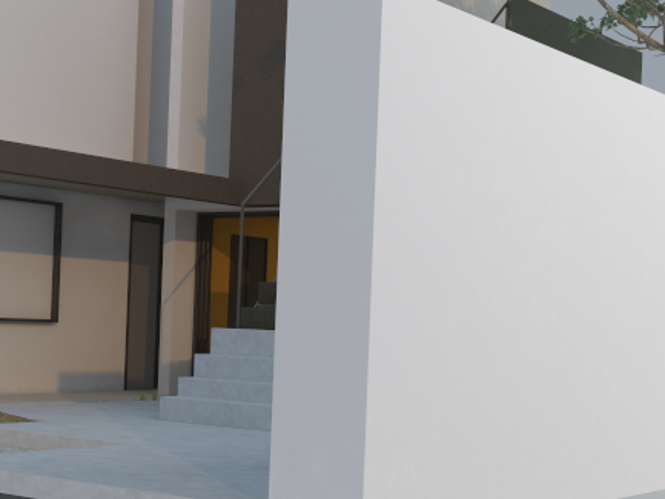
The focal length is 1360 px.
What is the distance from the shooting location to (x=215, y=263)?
15372 millimetres

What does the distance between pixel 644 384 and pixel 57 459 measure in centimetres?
341

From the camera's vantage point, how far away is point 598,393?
746 cm

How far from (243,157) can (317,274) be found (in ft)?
27.2

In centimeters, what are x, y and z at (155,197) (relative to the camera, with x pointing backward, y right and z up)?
(-1503, -196, 58)

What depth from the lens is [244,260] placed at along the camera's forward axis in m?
15.8

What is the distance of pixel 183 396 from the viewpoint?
10.6m

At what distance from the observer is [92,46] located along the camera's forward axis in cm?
1492

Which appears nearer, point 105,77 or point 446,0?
point 446,0

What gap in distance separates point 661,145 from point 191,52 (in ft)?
25.8

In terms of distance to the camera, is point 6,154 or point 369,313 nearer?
point 369,313

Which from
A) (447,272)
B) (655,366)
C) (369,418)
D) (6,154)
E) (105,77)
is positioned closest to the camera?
(369,418)

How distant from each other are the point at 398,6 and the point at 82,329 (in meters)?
9.68

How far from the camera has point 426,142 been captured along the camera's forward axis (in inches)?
234

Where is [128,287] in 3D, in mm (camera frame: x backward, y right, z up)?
(-15412, -2337, -439)

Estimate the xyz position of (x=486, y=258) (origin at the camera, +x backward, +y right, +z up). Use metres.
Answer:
(-6.40, 0.72, -0.05)

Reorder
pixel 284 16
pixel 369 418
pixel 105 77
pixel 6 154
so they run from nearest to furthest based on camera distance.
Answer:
pixel 369 418 < pixel 6 154 < pixel 284 16 < pixel 105 77

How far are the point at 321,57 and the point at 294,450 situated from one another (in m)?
1.68

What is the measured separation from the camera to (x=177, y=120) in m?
14.9

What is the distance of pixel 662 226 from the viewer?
8206 mm

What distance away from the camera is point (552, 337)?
6986 mm

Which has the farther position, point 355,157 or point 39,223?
point 39,223

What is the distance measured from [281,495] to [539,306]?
183cm
